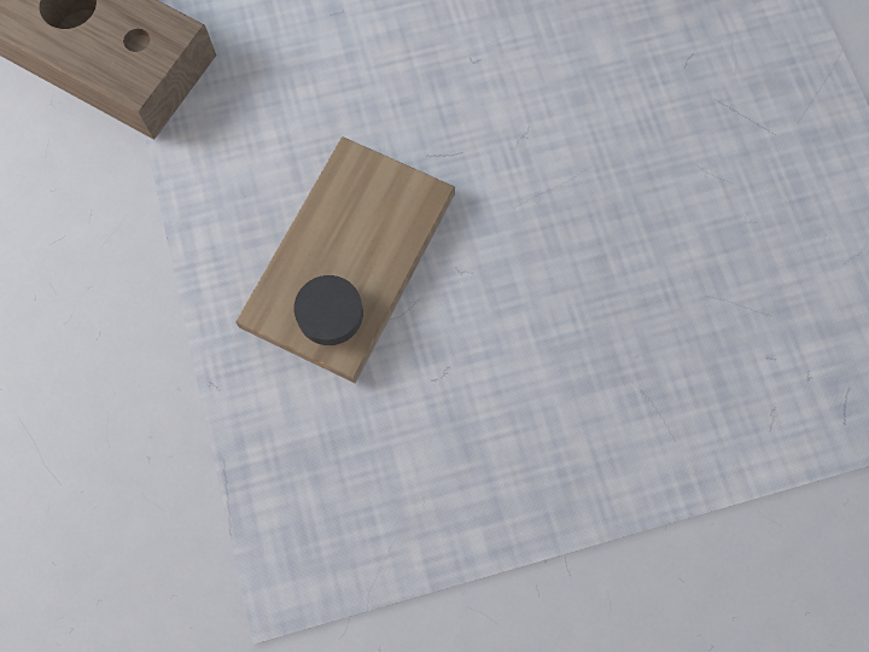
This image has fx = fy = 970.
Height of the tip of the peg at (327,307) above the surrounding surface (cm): 0.8
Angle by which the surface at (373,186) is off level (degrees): 0
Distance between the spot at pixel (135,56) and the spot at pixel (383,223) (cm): 11.8
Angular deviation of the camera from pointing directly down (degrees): 17
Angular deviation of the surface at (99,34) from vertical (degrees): 90
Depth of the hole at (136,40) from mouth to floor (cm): 0.4
